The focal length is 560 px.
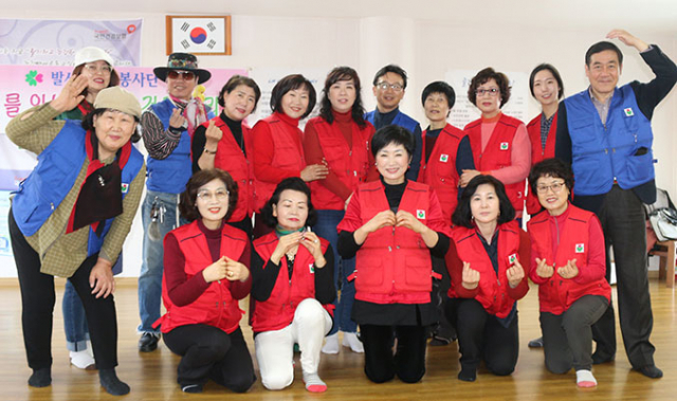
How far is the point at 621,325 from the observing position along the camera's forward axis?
8.96 feet

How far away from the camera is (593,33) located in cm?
558

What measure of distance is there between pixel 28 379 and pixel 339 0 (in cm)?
355

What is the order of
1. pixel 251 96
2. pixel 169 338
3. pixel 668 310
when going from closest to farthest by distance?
pixel 169 338 → pixel 251 96 → pixel 668 310

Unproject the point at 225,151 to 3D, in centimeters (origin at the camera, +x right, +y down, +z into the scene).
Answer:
(-57, -24, 283)

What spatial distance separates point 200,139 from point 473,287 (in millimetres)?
1506

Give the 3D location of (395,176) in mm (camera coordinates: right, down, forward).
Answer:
(258, -111, 2580)

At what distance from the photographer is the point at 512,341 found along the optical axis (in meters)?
2.69

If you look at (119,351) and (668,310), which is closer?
(119,351)

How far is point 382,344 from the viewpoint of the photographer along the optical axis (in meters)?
2.57

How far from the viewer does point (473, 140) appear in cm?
326

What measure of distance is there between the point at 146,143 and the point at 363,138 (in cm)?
113

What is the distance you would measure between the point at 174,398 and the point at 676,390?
85.1 inches

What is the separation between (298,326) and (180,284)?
548 mm

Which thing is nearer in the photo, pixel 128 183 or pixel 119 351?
pixel 128 183

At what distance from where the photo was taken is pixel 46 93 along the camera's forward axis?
16.4 feet

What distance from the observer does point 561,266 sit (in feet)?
8.87

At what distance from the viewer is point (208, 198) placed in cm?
249

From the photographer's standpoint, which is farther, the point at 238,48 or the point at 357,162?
the point at 238,48

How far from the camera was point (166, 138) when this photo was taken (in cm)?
289

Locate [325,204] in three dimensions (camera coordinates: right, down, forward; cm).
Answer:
(-7, 2, 295)

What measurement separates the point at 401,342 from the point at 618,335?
1555mm

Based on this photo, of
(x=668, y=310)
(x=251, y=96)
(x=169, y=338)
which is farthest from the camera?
(x=668, y=310)
